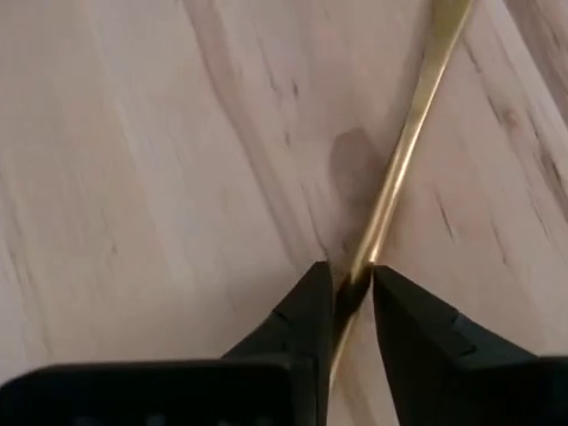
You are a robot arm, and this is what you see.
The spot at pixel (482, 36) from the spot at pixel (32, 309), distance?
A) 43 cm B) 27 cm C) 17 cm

C) 17 cm

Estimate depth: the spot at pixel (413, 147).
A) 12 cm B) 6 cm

A) 12 cm

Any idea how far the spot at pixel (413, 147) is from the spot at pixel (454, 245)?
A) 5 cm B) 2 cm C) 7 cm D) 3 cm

D) 3 cm

